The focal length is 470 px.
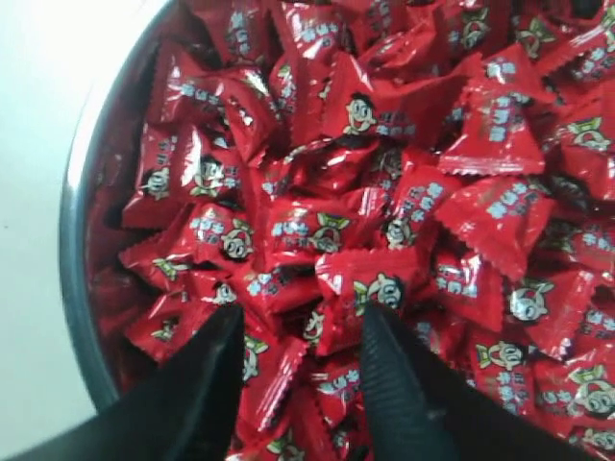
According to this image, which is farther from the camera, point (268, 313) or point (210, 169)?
point (210, 169)

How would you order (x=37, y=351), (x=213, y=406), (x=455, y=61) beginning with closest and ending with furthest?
(x=213, y=406), (x=455, y=61), (x=37, y=351)

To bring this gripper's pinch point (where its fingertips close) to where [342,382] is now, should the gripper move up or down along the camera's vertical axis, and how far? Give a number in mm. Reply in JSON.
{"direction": "down", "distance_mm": 26}

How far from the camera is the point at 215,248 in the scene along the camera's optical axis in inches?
6.72

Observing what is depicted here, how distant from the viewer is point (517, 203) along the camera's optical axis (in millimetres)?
141

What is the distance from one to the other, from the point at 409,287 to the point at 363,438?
54 mm

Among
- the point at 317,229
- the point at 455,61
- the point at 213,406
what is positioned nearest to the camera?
the point at 213,406

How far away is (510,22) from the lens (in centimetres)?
16.9

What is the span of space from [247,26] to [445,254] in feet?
0.353

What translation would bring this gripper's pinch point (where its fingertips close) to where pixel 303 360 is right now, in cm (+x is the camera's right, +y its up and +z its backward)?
(0.0, -1.8, -3.8)

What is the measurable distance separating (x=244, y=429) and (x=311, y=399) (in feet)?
0.077

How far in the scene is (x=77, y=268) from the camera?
158 millimetres

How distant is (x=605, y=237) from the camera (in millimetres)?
157

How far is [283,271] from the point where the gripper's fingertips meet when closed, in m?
0.037

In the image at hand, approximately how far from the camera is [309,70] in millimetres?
164

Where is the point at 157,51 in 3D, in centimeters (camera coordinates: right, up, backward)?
(-5.3, 5.7, -17.0)

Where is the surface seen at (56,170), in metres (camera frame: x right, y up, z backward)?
(-0.107, 0.017, -0.206)

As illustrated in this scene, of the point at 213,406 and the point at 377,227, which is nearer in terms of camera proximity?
the point at 213,406

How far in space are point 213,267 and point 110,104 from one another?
0.067 m

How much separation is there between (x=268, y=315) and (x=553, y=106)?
11.9 cm

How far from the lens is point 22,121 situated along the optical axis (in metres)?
0.212

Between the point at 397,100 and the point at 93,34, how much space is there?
146mm

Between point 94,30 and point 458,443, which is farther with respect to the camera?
point 94,30

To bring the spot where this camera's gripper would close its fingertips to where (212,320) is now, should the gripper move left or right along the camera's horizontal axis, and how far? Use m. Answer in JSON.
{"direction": "left", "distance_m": 0.020}

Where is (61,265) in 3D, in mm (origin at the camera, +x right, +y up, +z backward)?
(-81, -18, -159)

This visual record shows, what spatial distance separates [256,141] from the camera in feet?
0.550

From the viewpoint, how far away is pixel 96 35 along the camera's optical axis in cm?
21.2
